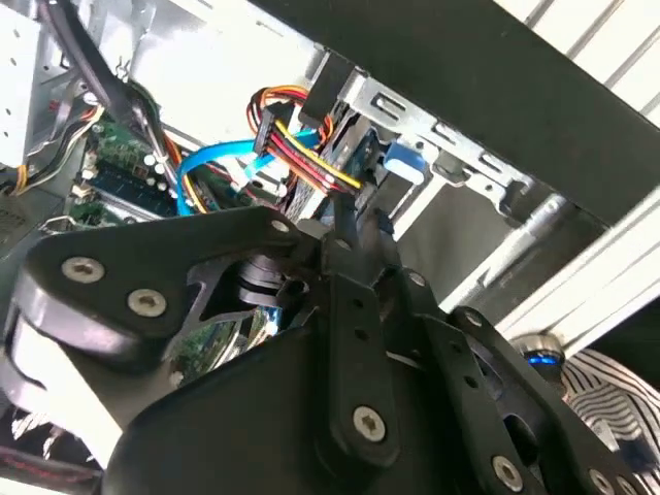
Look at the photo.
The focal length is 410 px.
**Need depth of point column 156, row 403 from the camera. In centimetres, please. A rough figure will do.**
6 centimetres

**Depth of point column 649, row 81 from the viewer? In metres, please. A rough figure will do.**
0.30 metres

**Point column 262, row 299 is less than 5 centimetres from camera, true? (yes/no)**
No

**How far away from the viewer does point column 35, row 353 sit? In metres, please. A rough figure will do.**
0.07 metres

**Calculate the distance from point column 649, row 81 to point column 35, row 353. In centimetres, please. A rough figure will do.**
39 centimetres

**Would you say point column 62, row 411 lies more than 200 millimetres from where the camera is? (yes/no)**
No

